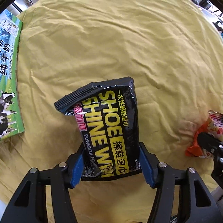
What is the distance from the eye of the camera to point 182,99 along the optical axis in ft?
0.437

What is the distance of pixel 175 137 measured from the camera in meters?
0.133

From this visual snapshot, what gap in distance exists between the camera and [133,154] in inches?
3.93

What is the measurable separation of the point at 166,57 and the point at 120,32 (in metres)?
0.083

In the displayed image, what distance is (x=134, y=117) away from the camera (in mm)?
93

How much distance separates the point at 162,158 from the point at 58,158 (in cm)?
15.4

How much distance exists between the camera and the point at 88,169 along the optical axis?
3.78 inches

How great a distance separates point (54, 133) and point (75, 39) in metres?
0.147

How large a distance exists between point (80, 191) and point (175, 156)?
6.40 inches

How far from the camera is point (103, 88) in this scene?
0.086 metres

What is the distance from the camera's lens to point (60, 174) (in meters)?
0.060

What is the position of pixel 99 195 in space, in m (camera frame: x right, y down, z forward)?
(-0.019, 0.133, 0.128)

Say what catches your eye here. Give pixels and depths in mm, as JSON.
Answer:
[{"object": "yellow cloth", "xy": [111, 43], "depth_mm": 132}, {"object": "black shoe shine wipes pack", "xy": [109, 123], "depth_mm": 93}]

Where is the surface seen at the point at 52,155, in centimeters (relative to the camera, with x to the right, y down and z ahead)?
(-8.9, 6.5, 13.1)

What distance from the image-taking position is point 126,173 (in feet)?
0.333
